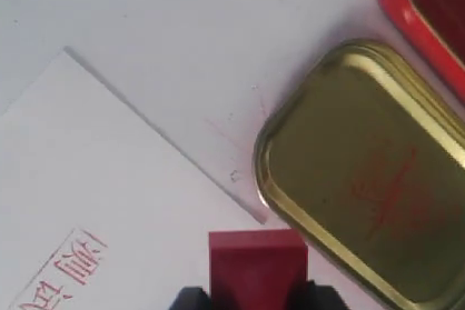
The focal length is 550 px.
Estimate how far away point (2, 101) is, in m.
0.206
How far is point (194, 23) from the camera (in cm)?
22.2
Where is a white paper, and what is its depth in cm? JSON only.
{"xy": [69, 171], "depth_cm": 21.5}
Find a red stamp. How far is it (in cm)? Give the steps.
Location: (65, 275)
Edges: (44, 265), (78, 293)
Apparent size = √((78 − 44)² + (293 − 265)²) = 44 px
True size ≈ 1.8 cm
Distance = focal length × true size ÷ apparent size = 550 × 1.8 ÷ 44 = 22.5 cm
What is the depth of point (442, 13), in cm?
23.7
